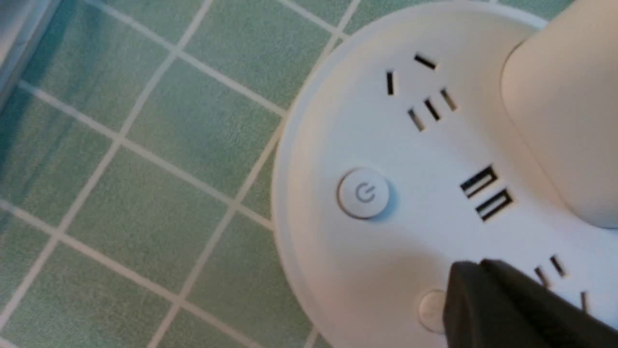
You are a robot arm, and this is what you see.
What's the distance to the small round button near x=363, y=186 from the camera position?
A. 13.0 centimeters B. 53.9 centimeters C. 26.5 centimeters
A.
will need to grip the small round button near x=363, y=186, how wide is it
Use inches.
0.6 inches
